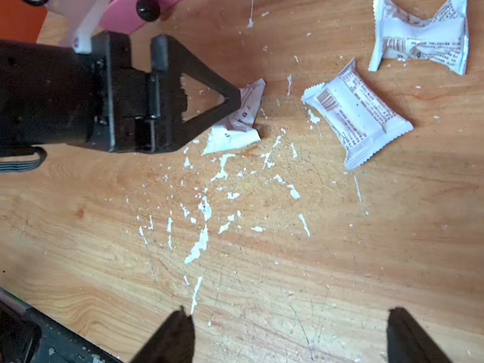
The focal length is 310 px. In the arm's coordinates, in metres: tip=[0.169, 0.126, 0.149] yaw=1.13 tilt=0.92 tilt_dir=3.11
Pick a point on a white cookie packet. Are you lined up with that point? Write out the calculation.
White cookie packet: pixel (363, 122)
Where the gripper would land if it went straight down: (384, 299)
Offset right in the image ≈ 0.000 m
Offset up in the image ≈ 0.115 m
Image right, in the arm's axes = (cos(yaw), sin(yaw)) = (cos(1.13), sin(1.13)) = (0.427, 0.904)
Image up, in the arm's axes = (-sin(yaw), cos(yaw)) = (-0.904, 0.427)
Move = offset right × image right + offset up × image up = 0.000 × (0.427, 0.904) + 0.115 × (-0.904, 0.427) = (-0.104, 0.049) m
Goal = tip + move = (0.169, 0.126) + (-0.104, 0.049) = (0.065, 0.175) m
Length of the move = √((-0.104)² + 0.049²) = 0.115 m
Lined up (within 0.02 m)? 0.115 ≥ 0.02, so no
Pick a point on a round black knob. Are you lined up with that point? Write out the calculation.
Round black knob: pixel (147, 4)
Where the gripper would land if it went straight down: (384, 299)
Offset right in the image ≈ -0.268 m
Offset up in the image ≈ 0.325 m
Image right, in the arm's axes = (cos(yaw), sin(yaw)) = (cos(1.13), sin(1.13)) = (0.427, 0.904)
Image up, in the arm's axes = (-sin(yaw), cos(yaw)) = (-0.904, 0.427)
Move = offset right × image right + offset up × image up = -0.268 × (0.427, 0.904) + 0.325 × (-0.904, 0.427) = (-0.408, -0.103) m
Goal = tip + move = (0.169, 0.126) + (-0.408, -0.103) = (-0.239, 0.023) m
Length of the move = √((-0.408)² + (-0.103)²) = 0.421 m
Lined up (within 0.02 m)? 0.421 ≥ 0.02, so no
